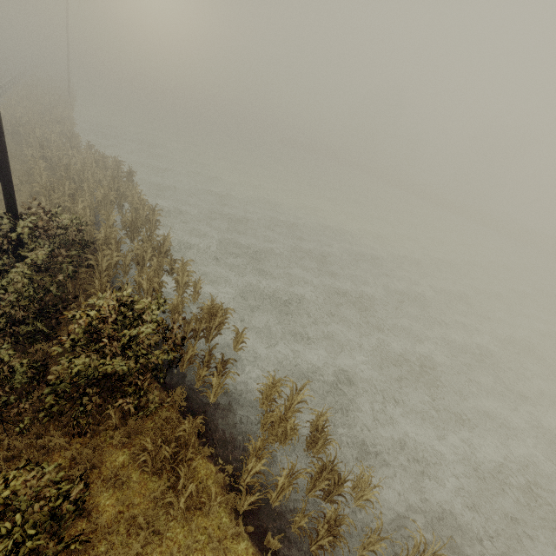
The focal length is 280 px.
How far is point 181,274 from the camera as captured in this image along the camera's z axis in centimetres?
1191

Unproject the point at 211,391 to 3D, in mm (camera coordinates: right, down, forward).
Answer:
(-2198, 3750, 9195)

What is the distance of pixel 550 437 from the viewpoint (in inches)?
467

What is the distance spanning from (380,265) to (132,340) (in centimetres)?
1928

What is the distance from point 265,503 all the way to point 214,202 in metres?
21.1

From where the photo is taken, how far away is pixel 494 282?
26.4 metres

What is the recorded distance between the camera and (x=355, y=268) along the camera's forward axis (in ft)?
66.6

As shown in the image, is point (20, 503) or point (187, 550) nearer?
point (20, 503)

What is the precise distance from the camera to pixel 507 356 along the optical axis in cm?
1625

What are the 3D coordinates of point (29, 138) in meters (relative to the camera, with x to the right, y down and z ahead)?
(-17.86, -10.01, 19.95)

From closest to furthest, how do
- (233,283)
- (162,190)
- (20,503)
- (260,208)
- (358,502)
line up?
(20,503) < (358,502) < (233,283) < (162,190) < (260,208)

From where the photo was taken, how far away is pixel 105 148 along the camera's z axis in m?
27.6

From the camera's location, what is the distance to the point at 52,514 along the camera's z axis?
4082 millimetres

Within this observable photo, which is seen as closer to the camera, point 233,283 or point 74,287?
point 74,287

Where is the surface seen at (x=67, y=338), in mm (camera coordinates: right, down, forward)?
(-4612, 1322, 6086)

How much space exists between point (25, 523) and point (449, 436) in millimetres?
12202

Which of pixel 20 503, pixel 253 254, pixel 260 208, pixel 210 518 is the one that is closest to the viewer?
pixel 20 503

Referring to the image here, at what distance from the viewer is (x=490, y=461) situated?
10031 mm

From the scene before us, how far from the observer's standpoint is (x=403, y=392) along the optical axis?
11.6 m

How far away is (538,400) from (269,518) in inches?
578

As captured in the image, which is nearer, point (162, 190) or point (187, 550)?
point (187, 550)

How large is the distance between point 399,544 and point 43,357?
1080 cm
